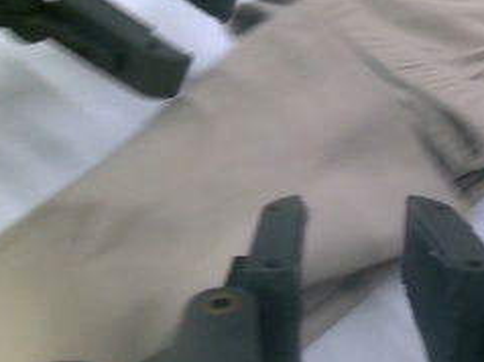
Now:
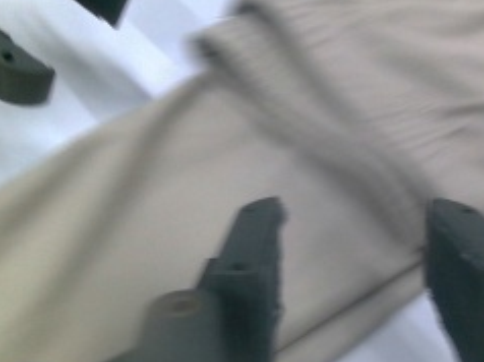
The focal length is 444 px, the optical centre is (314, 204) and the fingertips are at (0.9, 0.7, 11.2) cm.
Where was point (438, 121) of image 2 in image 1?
[458, 67]
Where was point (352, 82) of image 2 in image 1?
[373, 43]
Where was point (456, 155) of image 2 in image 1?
[479, 92]
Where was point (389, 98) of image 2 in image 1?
[409, 54]
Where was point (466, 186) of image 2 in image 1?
out of view
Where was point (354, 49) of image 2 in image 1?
[372, 18]
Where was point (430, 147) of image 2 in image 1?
[453, 87]
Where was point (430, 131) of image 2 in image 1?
[452, 75]
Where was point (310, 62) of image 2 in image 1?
[333, 30]
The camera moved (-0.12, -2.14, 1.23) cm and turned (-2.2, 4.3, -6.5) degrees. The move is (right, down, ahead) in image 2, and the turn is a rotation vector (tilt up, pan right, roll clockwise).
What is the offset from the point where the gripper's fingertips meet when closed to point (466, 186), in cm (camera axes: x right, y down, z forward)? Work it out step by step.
In image 1: out of view, so can't triangulate
Estimated depth ≈ 13.8 cm
Right of the camera = (x − centre x) × depth / focal length = (466 − 314) × 13.8 / 444 = 4.7 cm
Down from the camera = (y − centre y) × depth / focal length = (186 − 204) × 13.8 / 444 = -0.6 cm
Offset = (right, down, depth) − fingertips = (4.7, -0.6, 13.8) − (0.9, 0.7, 11.2) = (3.8, -1.3, 2.6) cm
Between the fingers? no
